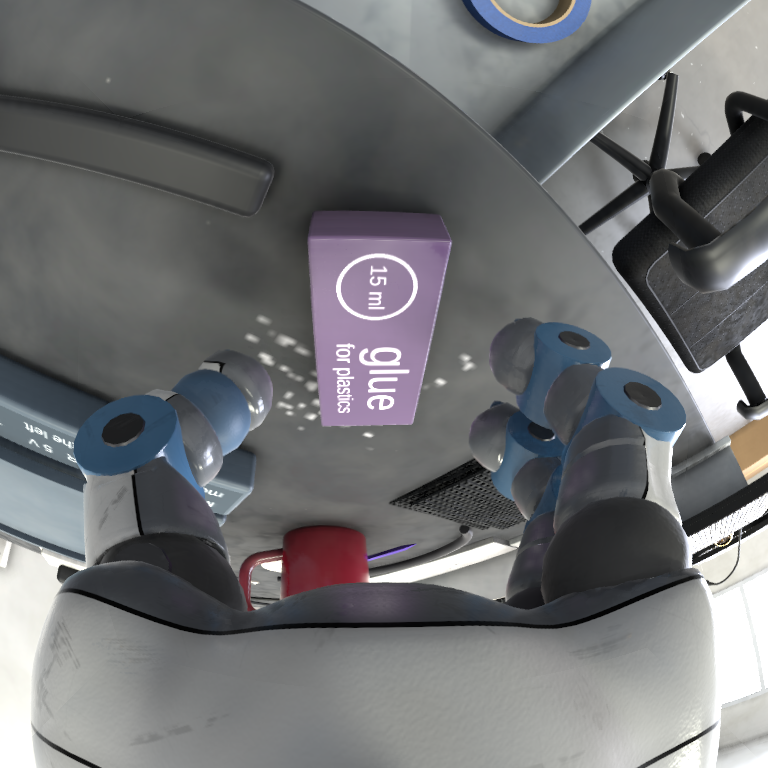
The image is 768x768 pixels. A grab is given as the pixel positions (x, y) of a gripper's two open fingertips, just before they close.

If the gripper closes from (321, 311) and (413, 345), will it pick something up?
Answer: No

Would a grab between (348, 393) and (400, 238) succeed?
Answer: No

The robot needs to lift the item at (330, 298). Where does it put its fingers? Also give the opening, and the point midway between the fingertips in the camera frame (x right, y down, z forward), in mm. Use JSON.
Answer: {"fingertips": [[286, 327], [452, 326]], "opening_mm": 62, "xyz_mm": [-5, -21, 143]}

